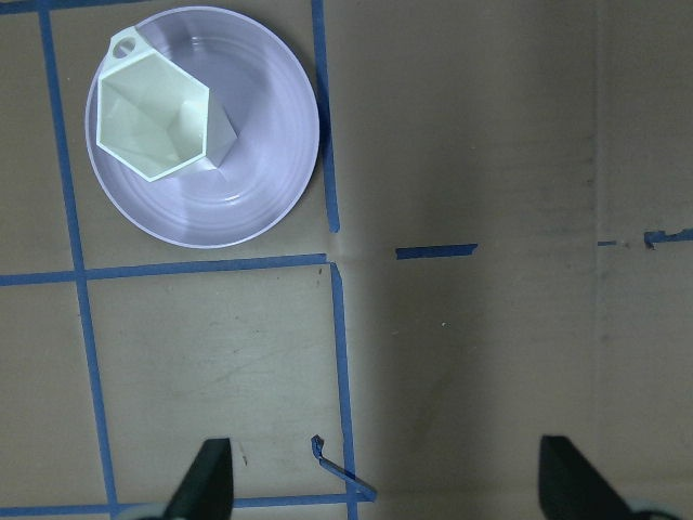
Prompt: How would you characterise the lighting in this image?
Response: The lighting is somewhat dim and uneven, with soft shadows across the surface.

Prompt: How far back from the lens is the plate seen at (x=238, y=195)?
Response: 17.7 in.

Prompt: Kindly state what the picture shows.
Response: The picture shows a white hexagonal container lying in a light purple dish on a brown surface marked with blue tape, viewed from above a gripper.

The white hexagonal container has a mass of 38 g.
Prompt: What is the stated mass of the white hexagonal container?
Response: 38 g

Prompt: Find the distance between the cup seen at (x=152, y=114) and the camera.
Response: 16.3 in.

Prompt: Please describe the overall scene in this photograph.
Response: A pale purple round dish holding a white hexagonal container rests on a brown, cardboard-like surface. Strips of blue tape form a partial grid across the surface, with one strip peeling near the bottom. Dark gripper fingers are visible along the lower edge.

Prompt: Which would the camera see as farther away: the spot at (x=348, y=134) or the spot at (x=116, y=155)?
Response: The spot at (x=348, y=134).

